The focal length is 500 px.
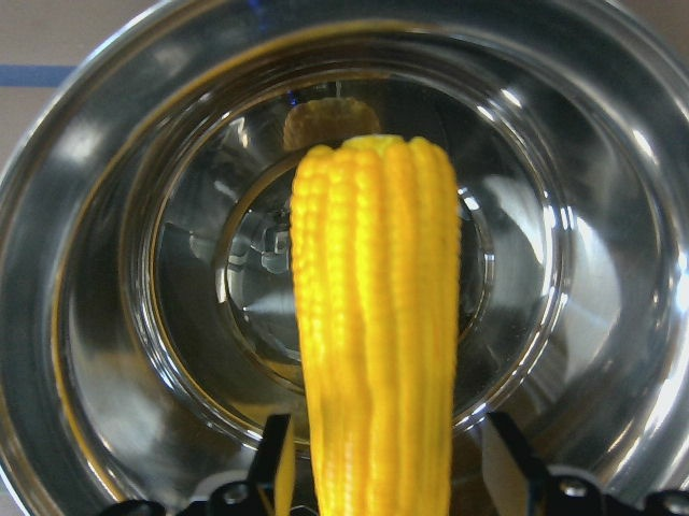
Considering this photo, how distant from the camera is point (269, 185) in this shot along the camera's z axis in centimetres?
22.8

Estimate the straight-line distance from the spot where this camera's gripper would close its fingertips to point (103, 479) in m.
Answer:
0.102

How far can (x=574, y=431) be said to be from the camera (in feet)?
0.706

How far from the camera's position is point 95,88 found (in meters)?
0.123

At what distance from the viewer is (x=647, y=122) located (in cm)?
15.2

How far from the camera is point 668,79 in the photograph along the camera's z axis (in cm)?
14.0

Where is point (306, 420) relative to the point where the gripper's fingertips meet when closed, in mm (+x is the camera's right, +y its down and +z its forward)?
(-32, 20, 78)

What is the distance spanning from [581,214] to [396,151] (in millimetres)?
102

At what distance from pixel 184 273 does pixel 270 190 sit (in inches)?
2.14

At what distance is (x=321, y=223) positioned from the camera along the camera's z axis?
153mm

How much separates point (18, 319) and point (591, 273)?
0.702ft

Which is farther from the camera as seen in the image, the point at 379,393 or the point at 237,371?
the point at 237,371

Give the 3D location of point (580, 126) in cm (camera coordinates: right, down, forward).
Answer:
(8.4, -4.7, 18.0)

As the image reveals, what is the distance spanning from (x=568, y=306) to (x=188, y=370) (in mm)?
176

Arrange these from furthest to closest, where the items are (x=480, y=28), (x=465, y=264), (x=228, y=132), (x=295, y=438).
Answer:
(x=465, y=264) → (x=295, y=438) → (x=228, y=132) → (x=480, y=28)

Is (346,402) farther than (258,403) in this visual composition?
No

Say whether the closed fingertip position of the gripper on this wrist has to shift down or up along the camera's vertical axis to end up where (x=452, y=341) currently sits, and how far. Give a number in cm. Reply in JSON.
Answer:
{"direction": "up", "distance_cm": 3.1}

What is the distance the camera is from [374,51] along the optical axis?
0.169 meters

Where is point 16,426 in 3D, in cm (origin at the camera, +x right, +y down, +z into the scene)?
(-10.1, 5.2, 15.1)

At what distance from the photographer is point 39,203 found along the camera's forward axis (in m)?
0.134

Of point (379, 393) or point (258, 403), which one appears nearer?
point (379, 393)

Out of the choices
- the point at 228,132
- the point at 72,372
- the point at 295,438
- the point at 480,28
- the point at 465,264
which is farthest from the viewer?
the point at 465,264

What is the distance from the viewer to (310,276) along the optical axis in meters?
0.156

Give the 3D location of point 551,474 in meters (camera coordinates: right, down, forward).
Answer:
(0.051, 0.055, 0.126)

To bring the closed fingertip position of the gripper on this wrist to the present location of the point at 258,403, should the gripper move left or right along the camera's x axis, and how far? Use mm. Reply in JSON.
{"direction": "left", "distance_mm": 56}

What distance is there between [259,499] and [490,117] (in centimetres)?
16.6

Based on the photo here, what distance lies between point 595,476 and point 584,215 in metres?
0.107
